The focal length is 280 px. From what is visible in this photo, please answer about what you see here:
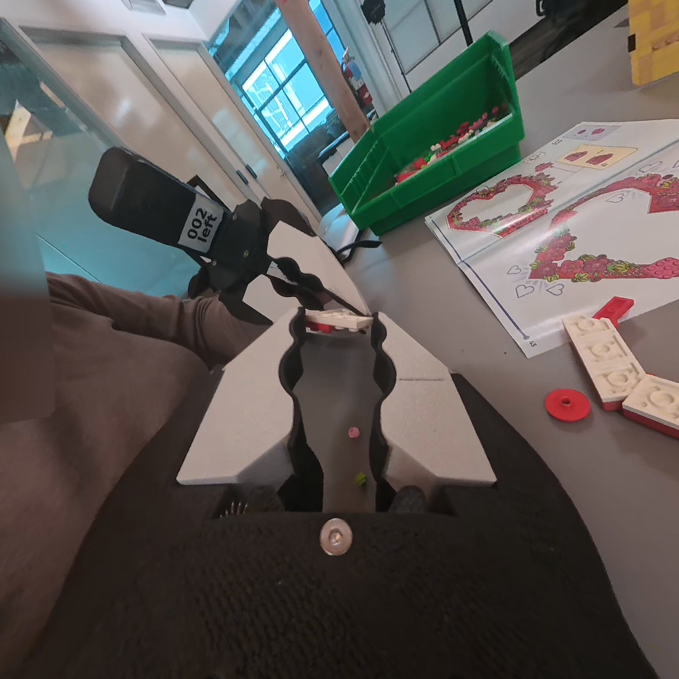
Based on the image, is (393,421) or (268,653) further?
(393,421)

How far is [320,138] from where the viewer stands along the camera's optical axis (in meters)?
3.961

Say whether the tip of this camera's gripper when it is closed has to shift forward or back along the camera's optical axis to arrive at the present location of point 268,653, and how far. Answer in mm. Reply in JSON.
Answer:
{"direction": "back", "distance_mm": 115}

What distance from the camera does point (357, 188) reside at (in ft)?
1.381

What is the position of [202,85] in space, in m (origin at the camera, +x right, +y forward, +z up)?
(-1.468, 3.051, 2.722)

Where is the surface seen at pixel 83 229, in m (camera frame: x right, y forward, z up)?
(-1.869, 2.084, 0.803)

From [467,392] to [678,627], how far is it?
3.30 inches

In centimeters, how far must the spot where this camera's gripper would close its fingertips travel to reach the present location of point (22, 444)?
26.1

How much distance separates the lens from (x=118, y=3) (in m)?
2.384

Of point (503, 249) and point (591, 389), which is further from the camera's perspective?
point (503, 249)

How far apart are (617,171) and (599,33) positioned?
0.459 m

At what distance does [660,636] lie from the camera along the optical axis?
79mm

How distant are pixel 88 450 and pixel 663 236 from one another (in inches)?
16.30

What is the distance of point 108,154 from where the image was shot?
0.532ft

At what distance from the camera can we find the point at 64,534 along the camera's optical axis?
0.197 metres

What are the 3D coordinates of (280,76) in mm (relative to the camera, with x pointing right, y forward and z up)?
(-850, 4139, 3821)

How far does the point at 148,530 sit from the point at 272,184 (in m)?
4.094

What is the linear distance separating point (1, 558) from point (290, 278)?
25.2 centimetres

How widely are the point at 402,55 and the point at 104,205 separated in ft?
22.291

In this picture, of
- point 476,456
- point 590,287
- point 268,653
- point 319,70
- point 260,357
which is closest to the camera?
point 268,653

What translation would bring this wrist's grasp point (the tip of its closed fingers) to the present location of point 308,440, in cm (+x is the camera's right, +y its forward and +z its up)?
(-2.3, 6.3, -9.0)

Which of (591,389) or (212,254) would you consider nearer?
(591,389)

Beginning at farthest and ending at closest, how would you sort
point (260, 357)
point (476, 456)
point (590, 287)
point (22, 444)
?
point (22, 444)
point (590, 287)
point (260, 357)
point (476, 456)

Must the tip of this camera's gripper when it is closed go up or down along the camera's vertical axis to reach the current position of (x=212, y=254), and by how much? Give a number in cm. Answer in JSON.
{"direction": "up", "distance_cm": 5.7}

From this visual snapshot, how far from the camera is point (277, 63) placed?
4.066m

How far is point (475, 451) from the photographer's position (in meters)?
0.069

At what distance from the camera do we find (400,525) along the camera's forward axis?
2.03 inches
